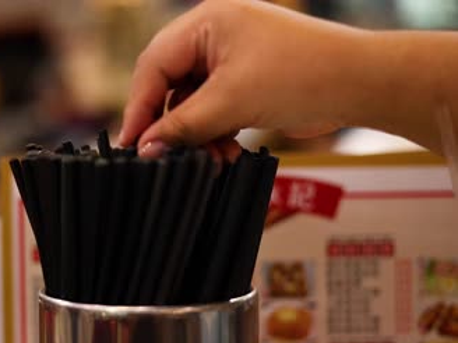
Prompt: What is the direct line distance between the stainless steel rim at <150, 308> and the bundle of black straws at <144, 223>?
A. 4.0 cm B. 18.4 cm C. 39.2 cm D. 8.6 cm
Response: A

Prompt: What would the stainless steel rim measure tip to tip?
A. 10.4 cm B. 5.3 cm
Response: A

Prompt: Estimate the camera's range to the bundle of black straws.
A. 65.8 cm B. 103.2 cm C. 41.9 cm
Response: A

